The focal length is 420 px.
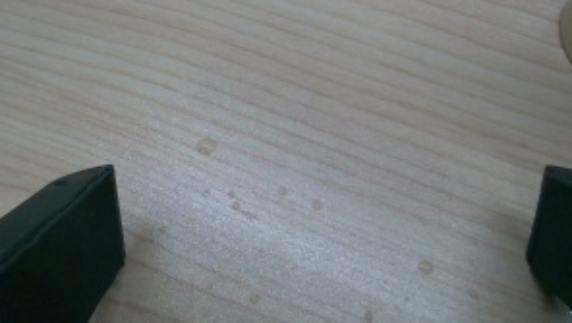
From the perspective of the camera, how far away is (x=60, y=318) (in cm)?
6.5

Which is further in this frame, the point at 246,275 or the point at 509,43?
the point at 509,43

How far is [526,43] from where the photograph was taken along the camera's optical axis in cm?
12.5

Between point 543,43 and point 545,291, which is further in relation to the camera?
point 543,43

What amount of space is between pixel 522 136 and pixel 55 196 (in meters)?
0.111

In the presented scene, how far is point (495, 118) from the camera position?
0.114m

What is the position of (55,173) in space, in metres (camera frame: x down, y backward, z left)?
(0.003, -0.108, 0.059)

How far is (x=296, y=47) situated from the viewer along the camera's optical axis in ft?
0.408

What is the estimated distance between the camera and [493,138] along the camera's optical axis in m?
0.111

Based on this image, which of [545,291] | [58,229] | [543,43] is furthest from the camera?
[543,43]

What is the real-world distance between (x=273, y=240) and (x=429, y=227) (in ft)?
0.124

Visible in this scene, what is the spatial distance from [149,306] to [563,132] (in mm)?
114

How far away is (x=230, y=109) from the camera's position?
0.115 m

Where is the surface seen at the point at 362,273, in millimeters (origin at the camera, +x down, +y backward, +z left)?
(26, -97, -18)

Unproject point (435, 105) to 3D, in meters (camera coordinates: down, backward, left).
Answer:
(-0.016, -0.116, -0.041)

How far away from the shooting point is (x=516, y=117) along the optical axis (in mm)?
114

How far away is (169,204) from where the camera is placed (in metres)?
0.104

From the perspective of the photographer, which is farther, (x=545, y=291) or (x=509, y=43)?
(x=509, y=43)

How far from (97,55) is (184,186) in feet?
0.169

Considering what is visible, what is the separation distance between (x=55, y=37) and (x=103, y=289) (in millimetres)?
86

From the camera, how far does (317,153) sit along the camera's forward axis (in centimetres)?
11.0

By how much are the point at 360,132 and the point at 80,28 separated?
0.091m

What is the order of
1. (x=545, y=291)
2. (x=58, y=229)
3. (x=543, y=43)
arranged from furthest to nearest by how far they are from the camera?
1. (x=543, y=43)
2. (x=545, y=291)
3. (x=58, y=229)
